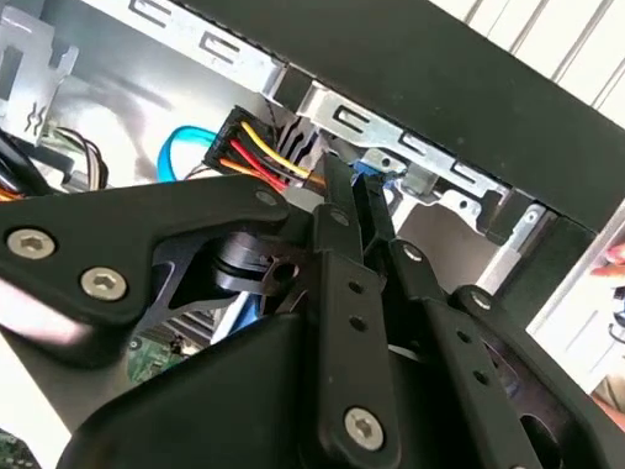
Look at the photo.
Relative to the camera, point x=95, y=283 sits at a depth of 7 centimetres.
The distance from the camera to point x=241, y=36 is 14 centimetres.
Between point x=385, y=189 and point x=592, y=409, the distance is 10 centimetres.
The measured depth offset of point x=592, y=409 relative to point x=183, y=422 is 3 centimetres.
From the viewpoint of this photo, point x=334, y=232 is 11 centimetres away.
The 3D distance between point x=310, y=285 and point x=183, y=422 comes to 4 centimetres.
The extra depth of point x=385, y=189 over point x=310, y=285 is 8 centimetres.
